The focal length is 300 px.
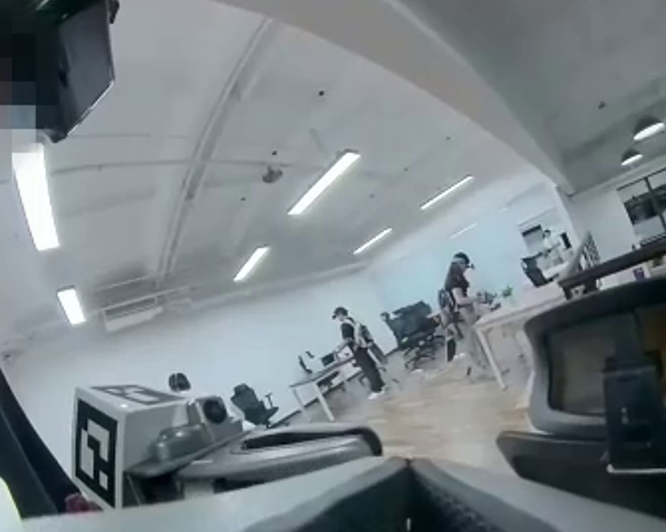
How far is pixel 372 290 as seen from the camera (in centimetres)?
711.7

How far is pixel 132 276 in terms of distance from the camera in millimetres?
4860

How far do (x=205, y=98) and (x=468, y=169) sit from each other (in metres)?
5.174

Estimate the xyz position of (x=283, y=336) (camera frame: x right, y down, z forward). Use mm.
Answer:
(-1059, 1436, 6219)

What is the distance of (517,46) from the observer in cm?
279.1

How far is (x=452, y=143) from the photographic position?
515.6cm

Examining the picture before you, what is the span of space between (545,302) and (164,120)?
373.6cm

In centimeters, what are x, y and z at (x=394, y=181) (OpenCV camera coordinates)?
(119.9, -174.4, 601.1)

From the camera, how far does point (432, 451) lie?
217.3 centimetres

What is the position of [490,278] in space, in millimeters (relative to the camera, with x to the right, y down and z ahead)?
(3203, 204, 5605)

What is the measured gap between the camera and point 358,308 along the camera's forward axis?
22.612 ft

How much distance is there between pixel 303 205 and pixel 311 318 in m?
3.331

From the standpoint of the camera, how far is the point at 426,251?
20.245 feet

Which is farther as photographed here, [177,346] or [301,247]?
[301,247]

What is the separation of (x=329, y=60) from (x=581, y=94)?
433.7 centimetres

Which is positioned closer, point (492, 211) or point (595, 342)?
point (595, 342)

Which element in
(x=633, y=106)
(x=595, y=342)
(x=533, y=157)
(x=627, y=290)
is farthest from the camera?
(x=633, y=106)

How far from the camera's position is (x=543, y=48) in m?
2.821

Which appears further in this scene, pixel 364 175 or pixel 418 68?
pixel 364 175

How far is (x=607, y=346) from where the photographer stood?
0.234 meters

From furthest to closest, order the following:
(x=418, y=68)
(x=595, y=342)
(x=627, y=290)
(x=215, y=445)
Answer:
(x=418, y=68)
(x=595, y=342)
(x=627, y=290)
(x=215, y=445)

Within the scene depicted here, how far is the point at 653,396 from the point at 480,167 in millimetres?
6601

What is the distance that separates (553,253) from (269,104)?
605.9 centimetres
